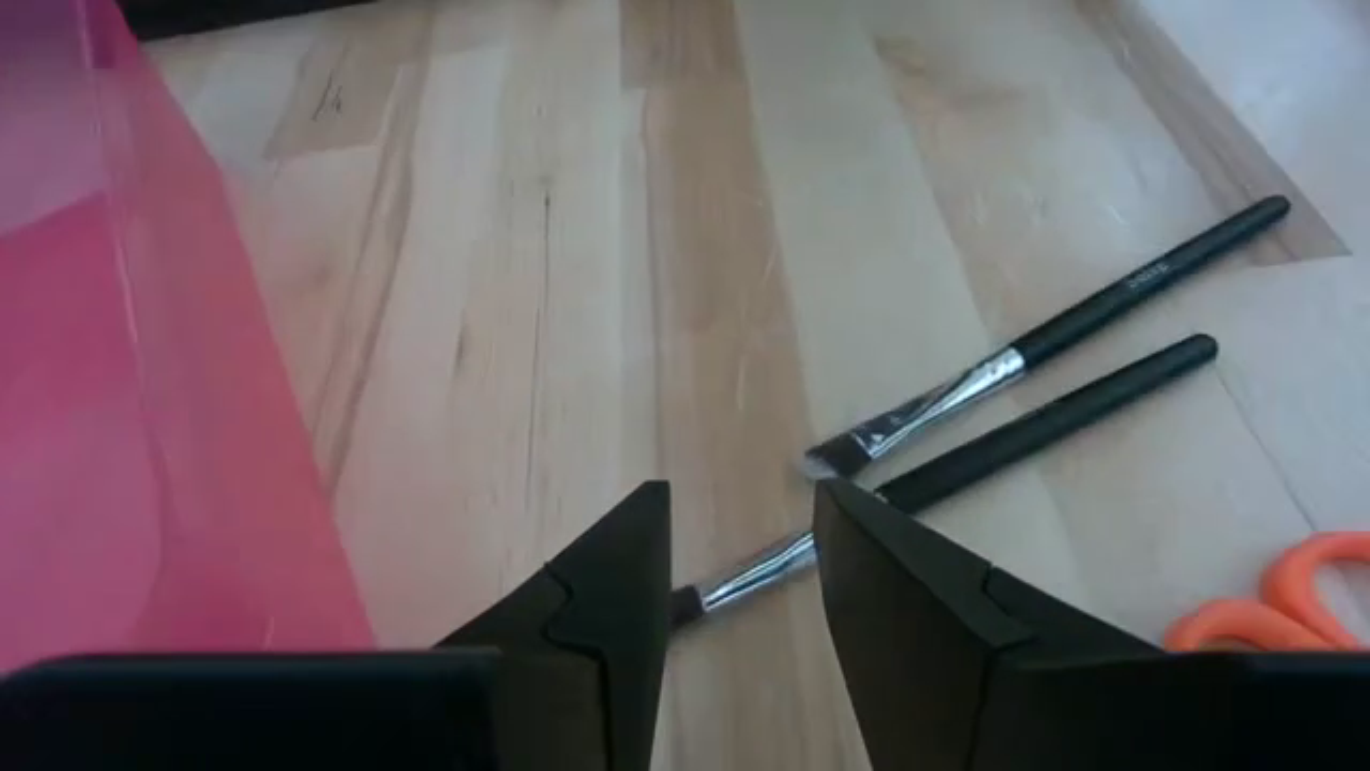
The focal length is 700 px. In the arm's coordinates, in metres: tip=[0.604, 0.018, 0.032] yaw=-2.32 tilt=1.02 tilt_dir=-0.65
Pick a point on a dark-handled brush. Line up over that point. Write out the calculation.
Dark-handled brush: at (863, 442)
Going straight down, the gripper lands at: (768, 586)
Gap right in the image ≈ 0.022 m
Gap up in the image ≈ 0.029 m
Image right, in the arm's axes = (cos(yaw), sin(yaw)) = (cos(-2.32), sin(-2.32)) = (-0.681, -0.732)
Image up, in the arm's axes = (-sin(yaw), cos(yaw)) = (0.732, -0.681)
Move = gap right · image right + gap up · image up = 0.022 · (-0.681, -0.732) + 0.029 · (0.732, -0.681) = (0.006, -0.036) m
Target = tip + move = (0.604, 0.018) + (0.006, -0.036) = (0.610, -0.018) m
Length of the move = √(0.006² + (-0.036)²) = 0.036 m
Already lined up (within 0.02 m)? 0.036 ≥ 0.02, so no
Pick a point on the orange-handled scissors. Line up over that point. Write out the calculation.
Orange-handled scissors: at (1281, 622)
Going straight down, the gripper lands at: (768, 586)
Gap right in the image ≈ 0.085 m
Gap up in the image ≈ -0.012 m
Image right, in the arm's axes = (cos(yaw), sin(yaw)) = (cos(-2.32), sin(-2.32)) = (-0.681, -0.732)
Image up, in the arm's axes = (-sin(yaw), cos(yaw)) = (0.732, -0.681)
Move = gap right · image right + gap up · image up = 0.085 · (-0.681, -0.732) + (-0.012) · (0.732, -0.681) = (-0.067, -0.054) m
Target = tip + move = (0.604, 0.018) + (-0.067, -0.054) = (0.537, -0.036) m
Length of the move = √((-0.067)² + (-0.054)²) = 0.086 m
Already lined up (within 0.02 m)? 0.086 ≥ 0.02, so no
